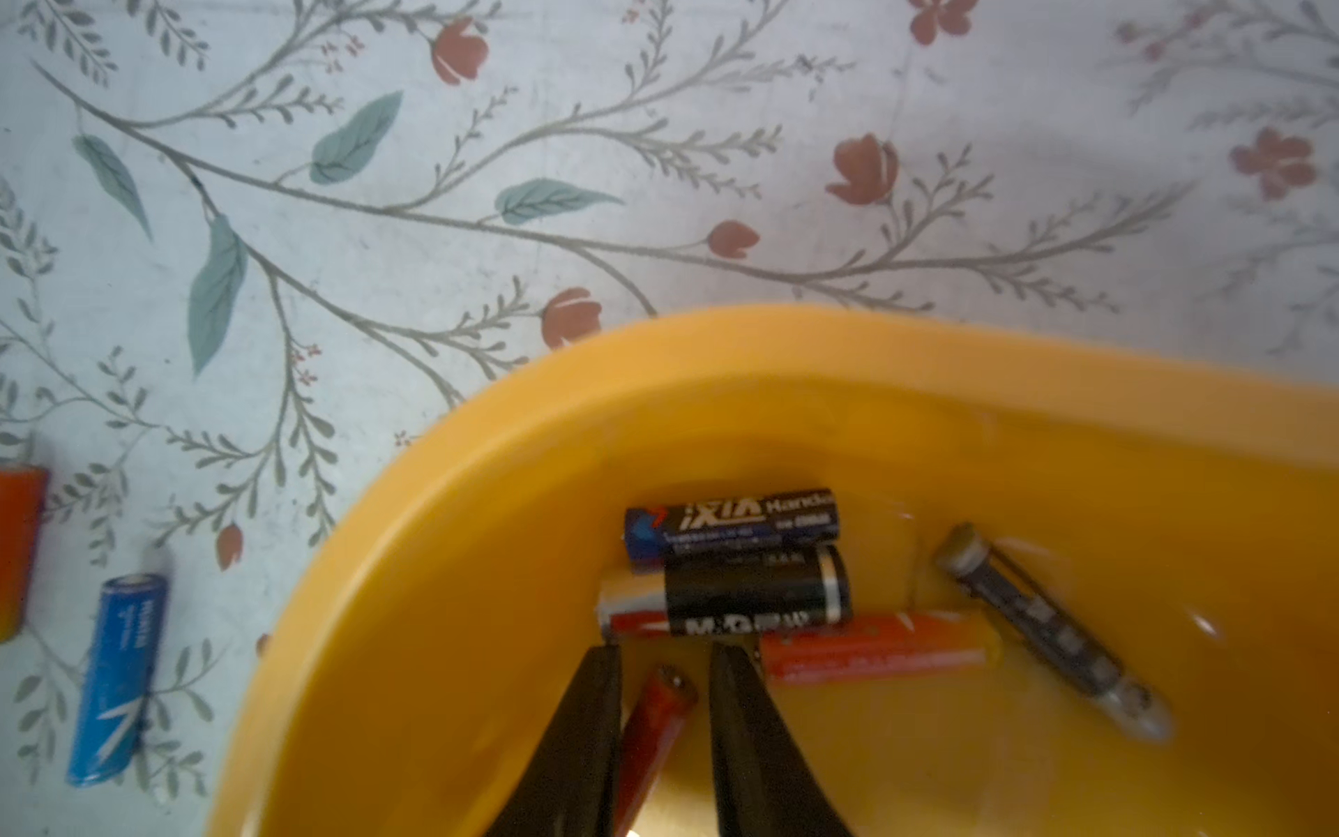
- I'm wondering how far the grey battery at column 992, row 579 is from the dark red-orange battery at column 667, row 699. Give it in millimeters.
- ~67 mm
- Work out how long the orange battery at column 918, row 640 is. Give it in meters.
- It's 0.046 m long.
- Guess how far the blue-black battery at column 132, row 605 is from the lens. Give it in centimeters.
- Depth: 11.5 cm.
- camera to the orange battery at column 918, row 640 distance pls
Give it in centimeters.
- The camera is 9.0 cm from the orange battery at column 918, row 640.
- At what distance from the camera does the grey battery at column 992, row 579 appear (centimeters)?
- Roughly 9.0 cm from the viewpoint.
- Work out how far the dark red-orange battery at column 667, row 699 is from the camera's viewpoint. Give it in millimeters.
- It's roughly 94 mm from the lens.
